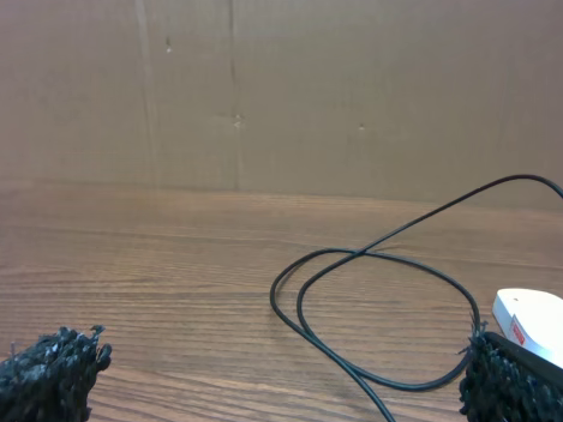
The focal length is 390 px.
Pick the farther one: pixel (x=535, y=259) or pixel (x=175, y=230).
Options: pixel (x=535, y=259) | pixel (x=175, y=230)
pixel (x=175, y=230)
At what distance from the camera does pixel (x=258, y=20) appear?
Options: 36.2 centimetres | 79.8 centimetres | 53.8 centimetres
53.8 centimetres
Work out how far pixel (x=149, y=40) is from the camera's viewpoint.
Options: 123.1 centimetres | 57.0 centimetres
57.0 centimetres
